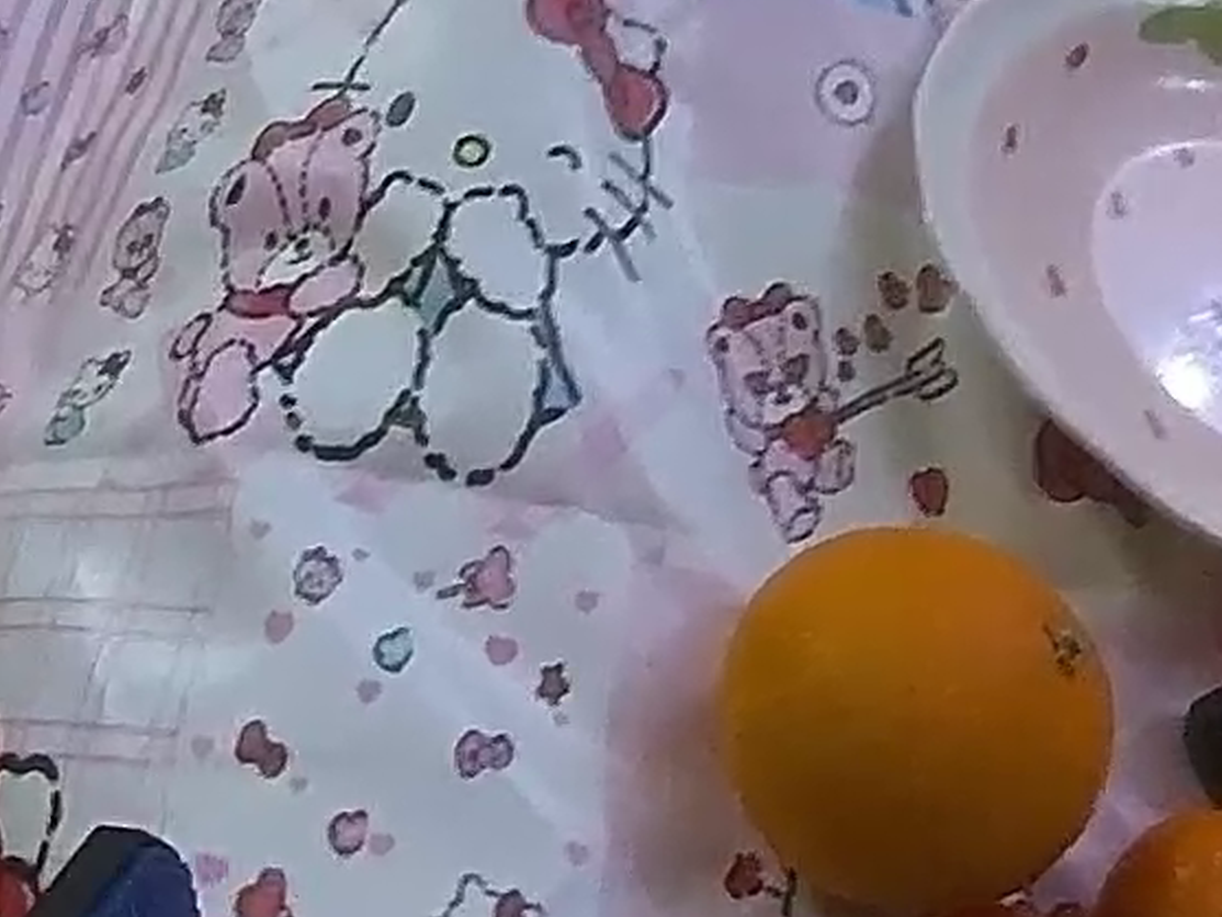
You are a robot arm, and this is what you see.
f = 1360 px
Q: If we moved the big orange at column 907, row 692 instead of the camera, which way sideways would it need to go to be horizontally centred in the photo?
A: left
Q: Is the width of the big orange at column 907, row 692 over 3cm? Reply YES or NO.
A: YES
